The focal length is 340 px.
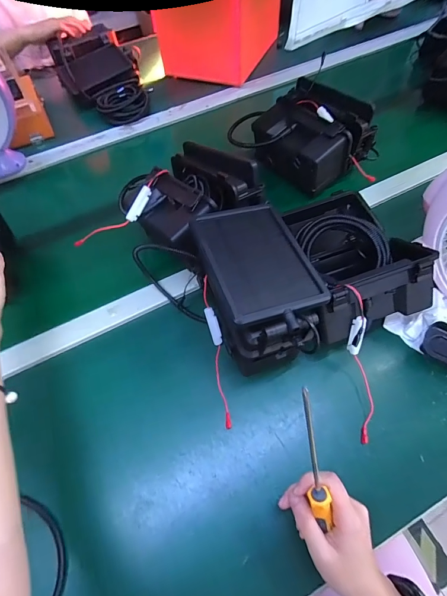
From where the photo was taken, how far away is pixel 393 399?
0.441 m

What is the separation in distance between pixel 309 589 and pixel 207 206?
1.483ft

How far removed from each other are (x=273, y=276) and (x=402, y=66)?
1.084 meters

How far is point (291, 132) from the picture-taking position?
599mm

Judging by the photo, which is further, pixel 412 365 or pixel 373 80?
pixel 373 80

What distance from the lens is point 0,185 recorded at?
71.3cm

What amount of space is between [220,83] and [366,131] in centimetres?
43.6

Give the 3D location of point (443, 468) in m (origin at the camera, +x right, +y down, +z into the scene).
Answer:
(0.273, 0.212, 0.418)

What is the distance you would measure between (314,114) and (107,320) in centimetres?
49.8

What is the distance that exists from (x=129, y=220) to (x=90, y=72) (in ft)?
1.832

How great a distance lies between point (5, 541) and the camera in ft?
0.889

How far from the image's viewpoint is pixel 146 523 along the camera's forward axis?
1.297ft

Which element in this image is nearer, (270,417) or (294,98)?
(270,417)

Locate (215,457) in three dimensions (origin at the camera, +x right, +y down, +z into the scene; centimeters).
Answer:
(-1.0, 20.1, 42.5)

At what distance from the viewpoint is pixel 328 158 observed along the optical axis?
22.43 inches

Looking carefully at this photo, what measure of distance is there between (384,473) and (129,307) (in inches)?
16.31

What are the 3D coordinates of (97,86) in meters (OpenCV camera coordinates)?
(-0.301, -0.506, 0.804)

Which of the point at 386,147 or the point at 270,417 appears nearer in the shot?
the point at 270,417

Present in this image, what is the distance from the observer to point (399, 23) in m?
0.985

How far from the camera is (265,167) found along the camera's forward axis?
67.3 centimetres

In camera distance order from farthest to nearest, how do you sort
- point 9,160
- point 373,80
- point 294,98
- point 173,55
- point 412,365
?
1. point 373,80
2. point 173,55
3. point 9,160
4. point 294,98
5. point 412,365

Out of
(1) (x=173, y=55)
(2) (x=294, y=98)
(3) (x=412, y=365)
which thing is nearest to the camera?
(3) (x=412, y=365)

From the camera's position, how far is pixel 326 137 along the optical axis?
22.22 inches
